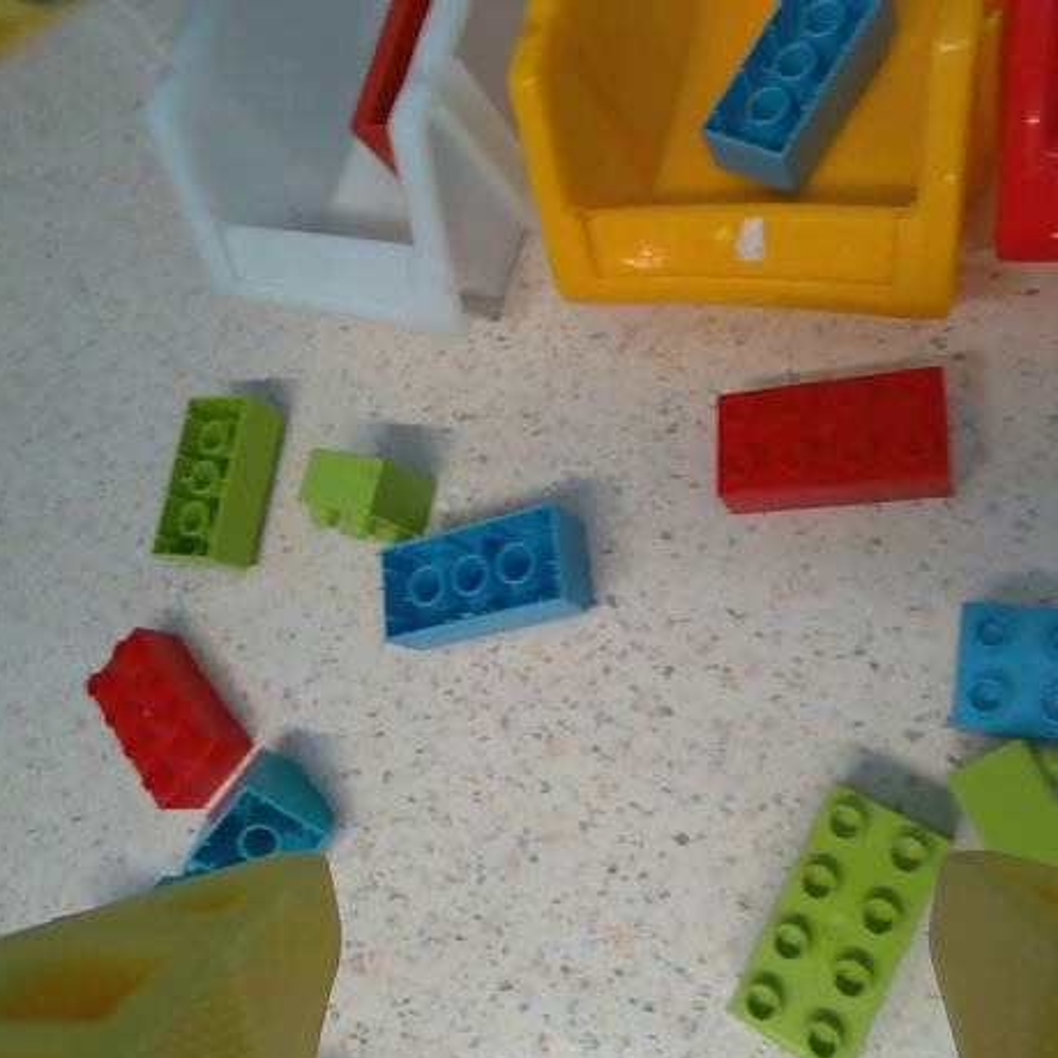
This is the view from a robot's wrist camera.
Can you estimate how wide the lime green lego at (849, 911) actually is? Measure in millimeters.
31
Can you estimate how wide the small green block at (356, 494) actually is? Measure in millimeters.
27
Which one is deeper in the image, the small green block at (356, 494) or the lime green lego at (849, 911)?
small green block
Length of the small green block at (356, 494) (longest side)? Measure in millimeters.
42
